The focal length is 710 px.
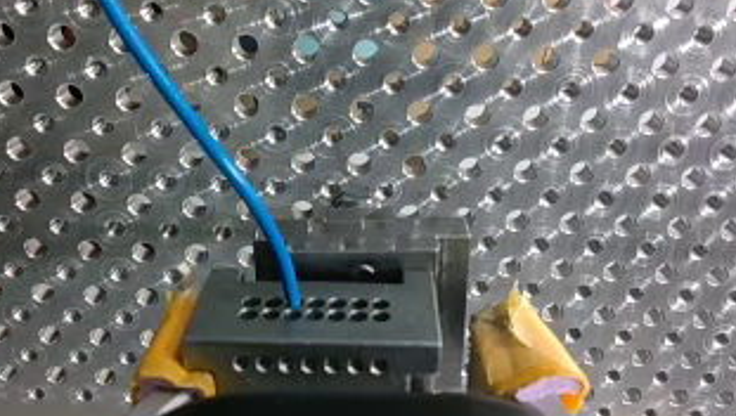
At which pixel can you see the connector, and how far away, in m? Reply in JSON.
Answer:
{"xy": [311, 315], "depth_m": 0.118}

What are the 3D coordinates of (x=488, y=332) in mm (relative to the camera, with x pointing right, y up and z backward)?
(21, -22, -126)

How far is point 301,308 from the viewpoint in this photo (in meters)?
0.119

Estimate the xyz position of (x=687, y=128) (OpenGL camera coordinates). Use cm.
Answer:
(11.2, 2.8, -25.6)

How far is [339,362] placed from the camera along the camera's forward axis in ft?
0.370

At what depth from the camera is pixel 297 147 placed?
0.254 m

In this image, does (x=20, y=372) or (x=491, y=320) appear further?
(x=20, y=372)

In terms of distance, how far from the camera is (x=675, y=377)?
305mm

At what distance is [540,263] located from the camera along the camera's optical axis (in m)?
0.278

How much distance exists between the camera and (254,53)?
0.239 meters

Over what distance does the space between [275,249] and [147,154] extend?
14.9 cm

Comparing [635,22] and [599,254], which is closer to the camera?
[635,22]

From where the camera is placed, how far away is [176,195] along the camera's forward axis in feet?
0.853

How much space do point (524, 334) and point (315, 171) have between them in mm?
147

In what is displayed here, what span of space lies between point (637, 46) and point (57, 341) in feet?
0.805

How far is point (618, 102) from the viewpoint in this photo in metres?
0.251

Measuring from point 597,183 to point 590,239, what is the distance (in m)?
0.024

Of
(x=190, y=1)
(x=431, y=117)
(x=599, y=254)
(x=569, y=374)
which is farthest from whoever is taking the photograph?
(x=599, y=254)
